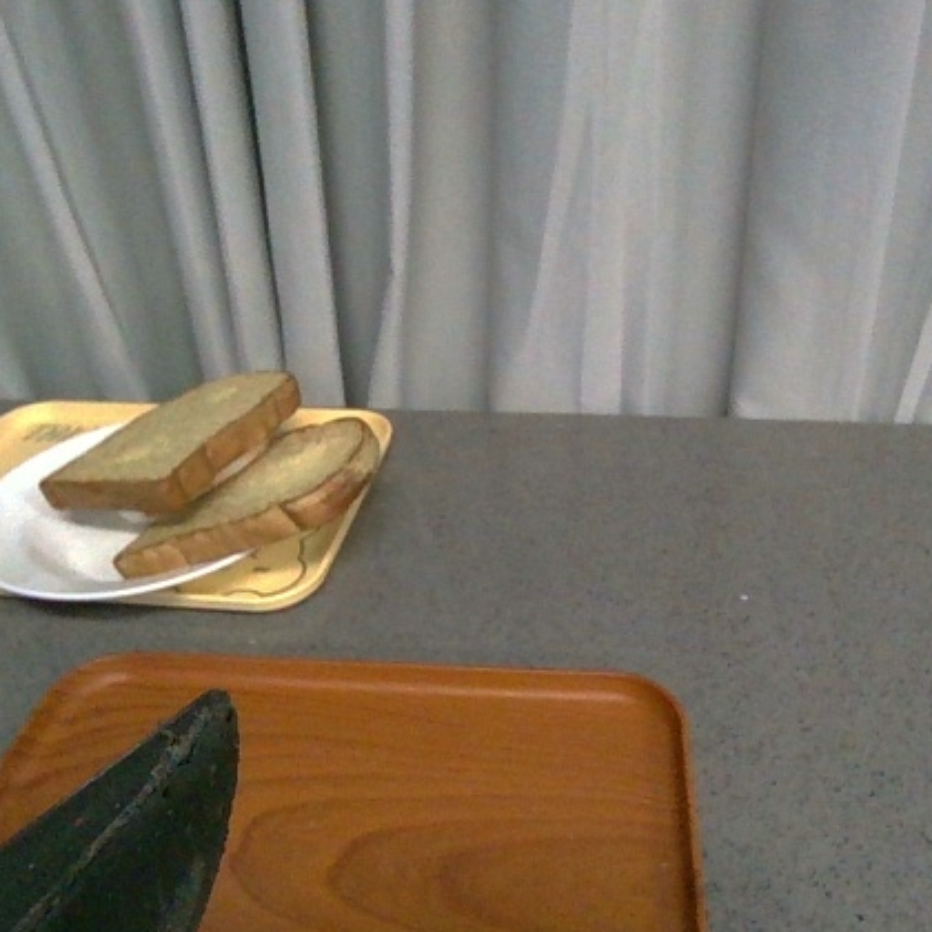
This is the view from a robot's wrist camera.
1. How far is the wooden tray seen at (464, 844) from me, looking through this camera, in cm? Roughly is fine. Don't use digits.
Thirty-six centimetres
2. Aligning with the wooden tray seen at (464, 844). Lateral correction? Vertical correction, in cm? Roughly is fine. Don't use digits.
Left four centimetres / down twenty-three centimetres
